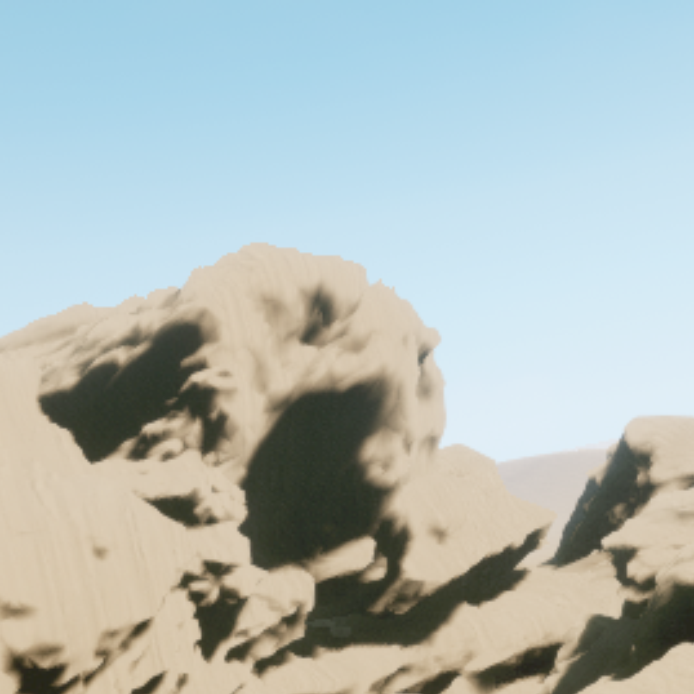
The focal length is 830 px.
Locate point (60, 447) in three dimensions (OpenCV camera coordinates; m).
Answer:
(-20.14, 7.73, 64.99)

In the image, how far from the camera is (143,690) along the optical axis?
175 ft

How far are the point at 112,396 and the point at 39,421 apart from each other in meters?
5.38

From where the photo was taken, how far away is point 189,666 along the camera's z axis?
57.4 meters

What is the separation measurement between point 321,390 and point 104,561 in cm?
2596

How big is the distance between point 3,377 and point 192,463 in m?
15.0

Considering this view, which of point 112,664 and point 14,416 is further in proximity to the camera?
point 14,416

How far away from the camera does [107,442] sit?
2693 inches

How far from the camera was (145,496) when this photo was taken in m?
61.2

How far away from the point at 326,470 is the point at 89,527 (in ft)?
92.5

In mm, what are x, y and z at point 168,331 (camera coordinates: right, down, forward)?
(-13509, -855, 70269)

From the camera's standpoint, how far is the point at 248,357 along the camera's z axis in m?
71.7

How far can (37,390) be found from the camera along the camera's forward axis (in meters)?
72.0

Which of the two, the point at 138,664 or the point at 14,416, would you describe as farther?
the point at 14,416

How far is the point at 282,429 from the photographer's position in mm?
74524

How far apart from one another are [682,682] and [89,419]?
2029 inches

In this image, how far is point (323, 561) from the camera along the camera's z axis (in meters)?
78.7

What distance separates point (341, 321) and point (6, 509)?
117ft

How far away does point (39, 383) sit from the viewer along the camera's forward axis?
72986 mm

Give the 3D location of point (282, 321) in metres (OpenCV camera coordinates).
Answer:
(-4.99, -1.90, 74.67)
